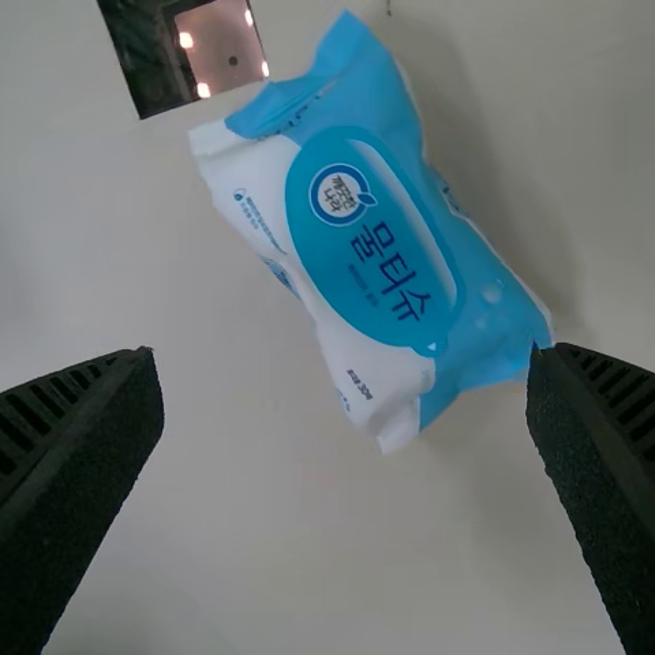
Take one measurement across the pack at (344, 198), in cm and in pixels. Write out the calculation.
Actual span: about 13.6 cm
Opposite edges: (272, 80), (462, 391)
Span in pixels = sqrt((462 - 272)^2 + (391 - 80)^2) = 364 px
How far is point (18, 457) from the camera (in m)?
0.077
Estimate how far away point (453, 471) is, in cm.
25.2
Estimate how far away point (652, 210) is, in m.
0.227
